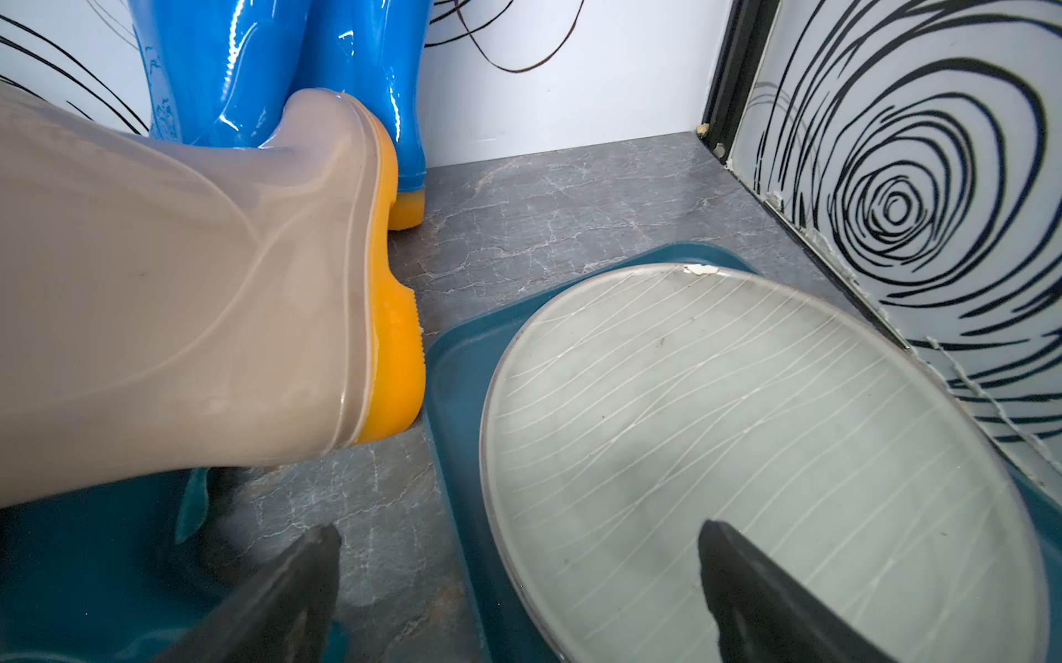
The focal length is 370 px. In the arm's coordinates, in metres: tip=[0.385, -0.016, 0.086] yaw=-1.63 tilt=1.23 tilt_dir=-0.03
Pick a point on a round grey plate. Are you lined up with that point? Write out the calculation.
Round grey plate: pixel (746, 430)
Going straight down, the gripper lands at: (528, 582)
Offset right in the picture ≈ 0.101 m
Offset up in the picture ≈ 0.060 m
Picture right, in the arm's axes = (cos(yaw), sin(yaw)) = (cos(-1.63), sin(-1.63)) = (-0.059, -0.998)
Picture up, in the arm's axes = (-sin(yaw), cos(yaw)) = (0.998, -0.059)
Move = offset right × picture right + offset up × picture up = 0.101 × (-0.059, -0.998) + 0.060 × (0.998, -0.059) = (0.054, -0.104) m
Goal = tip + move = (0.385, -0.016) + (0.054, -0.104) = (0.439, -0.120) m
Distance to move = √(0.054² + (-0.104)²) = 0.117 m
Lined up (within 0.02 m)? 0.117 ≥ 0.02, so no
